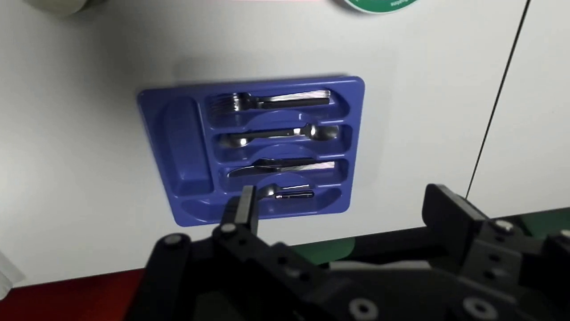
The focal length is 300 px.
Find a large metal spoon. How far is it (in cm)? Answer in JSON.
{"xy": [319, 133], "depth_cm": 54.4}
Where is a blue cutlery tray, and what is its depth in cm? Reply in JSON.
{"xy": [197, 162], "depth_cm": 55.5}
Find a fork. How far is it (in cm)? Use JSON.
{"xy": [238, 101], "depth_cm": 49.9}
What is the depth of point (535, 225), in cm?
73.8
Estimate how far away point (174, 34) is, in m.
0.446
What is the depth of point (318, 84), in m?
0.459
